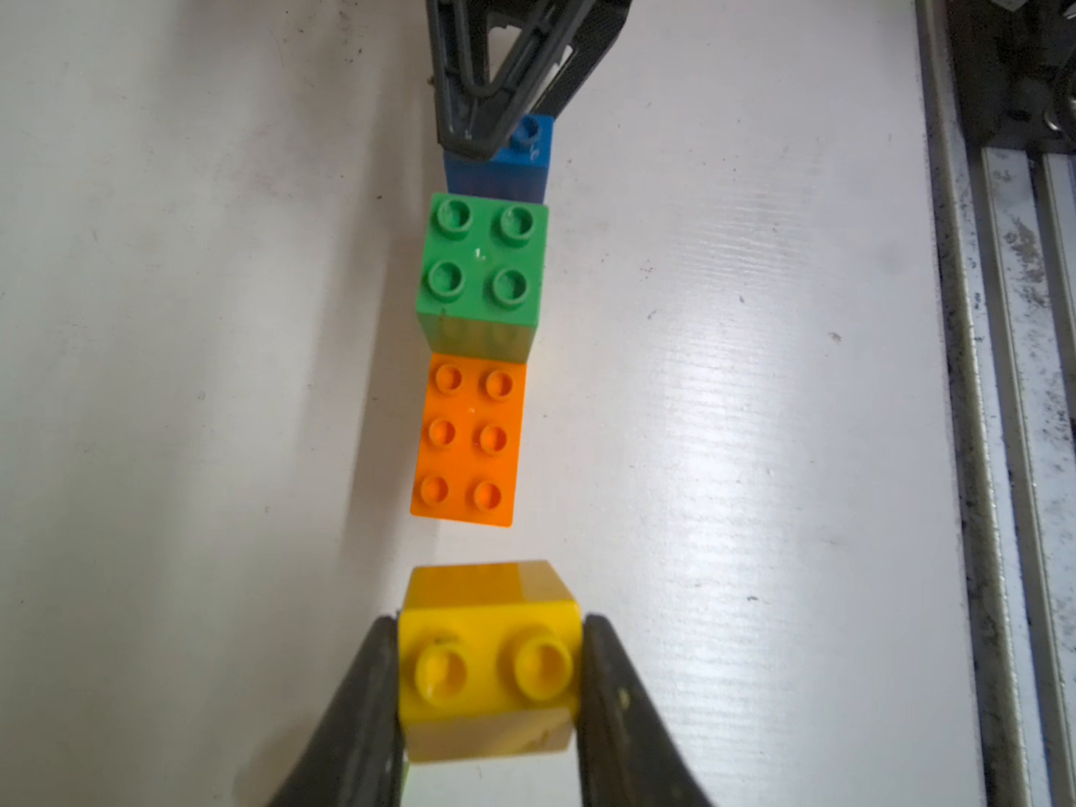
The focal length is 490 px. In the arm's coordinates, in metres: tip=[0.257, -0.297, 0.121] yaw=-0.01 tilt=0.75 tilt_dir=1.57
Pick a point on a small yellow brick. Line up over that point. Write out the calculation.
Small yellow brick: at (487, 662)
Spot straight below the gripper: (493, 642)
Gap right in the image ≈ -0.001 m
Gap up in the image ≈ -0.001 m
Image right, in the arm's axes = (cos(yaw), sin(yaw)) = (cos(-0.01), sin(-0.01)) = (1.000, -0.010)
Image up, in the arm's axes = (-sin(yaw), cos(yaw)) = (0.010, 1.000)
Move = gap right × image right + gap up × image up = -0.001 × (1.000, -0.010) + (-0.001) × (0.010, 1.000) = (-0.001, -0.001) m
New position = tip + move = (0.257, -0.297) + (-0.001, -0.001) = (0.256, -0.298) m
Distance to move = √((-0.001)² + (-0.001)²) = 0.001 m
Lined up to begin with (within 0.02 m)? 0.001 < 0.02, so yes
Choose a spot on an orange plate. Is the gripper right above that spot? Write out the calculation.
Orange plate: at (467, 440)
Spot straight below the gripper: (493, 642)
Gap right in the image ≈ -0.008 m
Gap up in the image ≈ 0.043 m
Image right, in the arm's axes = (cos(yaw), sin(yaw)) = (cos(-0.01), sin(-0.01)) = (1.000, -0.010)
Image up, in the arm's axes = (-sin(yaw), cos(yaw)) = (0.010, 1.000)
Move = gap right × image right + gap up × image up = -0.008 × (1.000, -0.010) + 0.043 × (0.010, 1.000) = (-0.008, 0.043) m
New position = tip + move = (0.257, -0.297) + (-0.008, 0.043) = (0.249, -0.254) m
Distance to move = √((-0.008)² + 0.043²) = 0.044 m
Lined up (within 0.02 m)? 0.044 ≥ 0.02, so no
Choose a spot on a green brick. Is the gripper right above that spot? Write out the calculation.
Green brick: at (481, 258)
Spot straight below the gripper: (493, 642)
Gap right in the image ≈ -0.003 m
Gap up in the image ≈ 0.085 m
Image right, in the arm's axes = (cos(yaw), sin(yaw)) = (cos(-0.01), sin(-0.01)) = (1.000, -0.010)
Image up, in the arm's axes = (-sin(yaw), cos(yaw)) = (0.010, 1.000)
Move = gap right × image right + gap up × image up = -0.003 × (1.000, -0.010) + 0.085 × (0.010, 1.000) = (-0.002, 0.085) m
New position = tip + move = (0.257, -0.297) + (-0.002, 0.085) = (0.255, -0.212) m
Distance to move = √((-0.002)² + 0.085²) = 0.085 m
Lined up (within 0.02 m)? 0.085 ≥ 0.02, so no
